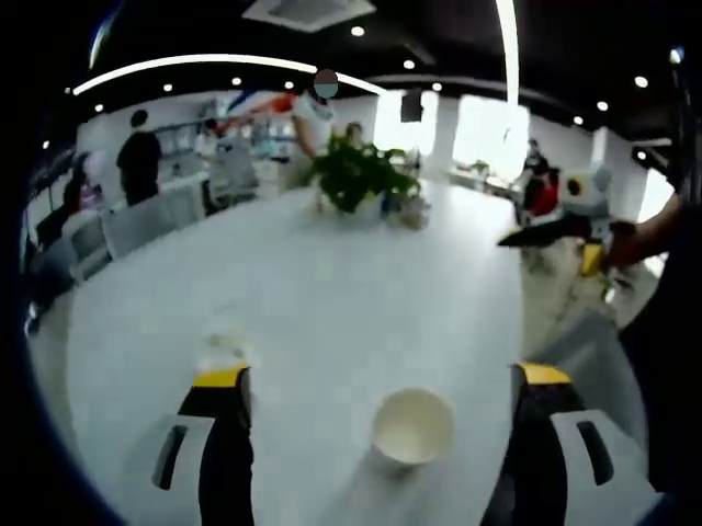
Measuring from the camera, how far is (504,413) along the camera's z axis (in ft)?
0.827

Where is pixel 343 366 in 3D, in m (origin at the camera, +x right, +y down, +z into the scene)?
(-0.047, 0.143, 0.323)

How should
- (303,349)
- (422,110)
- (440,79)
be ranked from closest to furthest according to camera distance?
(303,349), (422,110), (440,79)

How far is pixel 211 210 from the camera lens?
2188mm

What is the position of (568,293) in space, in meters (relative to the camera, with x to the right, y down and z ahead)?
(2.108, 0.255, 1.897)

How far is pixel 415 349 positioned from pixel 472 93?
558.0cm

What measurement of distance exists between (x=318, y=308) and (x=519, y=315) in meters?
0.429

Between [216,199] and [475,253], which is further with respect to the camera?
[216,199]

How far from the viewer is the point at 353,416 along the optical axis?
0.254 metres

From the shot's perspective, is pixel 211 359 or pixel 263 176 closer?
pixel 211 359

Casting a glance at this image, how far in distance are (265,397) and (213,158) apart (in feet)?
9.598

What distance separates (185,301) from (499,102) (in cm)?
572.1

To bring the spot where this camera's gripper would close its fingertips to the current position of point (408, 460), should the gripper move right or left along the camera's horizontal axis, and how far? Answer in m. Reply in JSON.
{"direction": "right", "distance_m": 0.029}

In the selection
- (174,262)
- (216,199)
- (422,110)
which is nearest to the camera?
(174,262)

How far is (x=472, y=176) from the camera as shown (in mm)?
3013

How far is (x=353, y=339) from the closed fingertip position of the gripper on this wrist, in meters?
0.258

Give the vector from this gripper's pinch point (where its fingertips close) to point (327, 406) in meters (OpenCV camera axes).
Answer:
(-0.061, 0.128, 0.140)

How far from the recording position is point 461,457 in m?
0.203

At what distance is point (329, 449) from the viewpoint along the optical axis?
0.211 meters

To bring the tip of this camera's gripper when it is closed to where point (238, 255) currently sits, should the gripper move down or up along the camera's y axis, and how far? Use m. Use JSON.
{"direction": "up", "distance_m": 0.090}

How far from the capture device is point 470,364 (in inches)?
13.21

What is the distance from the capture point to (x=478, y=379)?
0.309 meters

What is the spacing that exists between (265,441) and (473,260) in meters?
0.662

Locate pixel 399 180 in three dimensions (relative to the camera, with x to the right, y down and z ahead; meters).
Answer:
(0.079, -0.295, 0.729)

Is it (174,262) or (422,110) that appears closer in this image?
(174,262)

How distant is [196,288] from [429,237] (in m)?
0.709

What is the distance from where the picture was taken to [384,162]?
27.26 inches
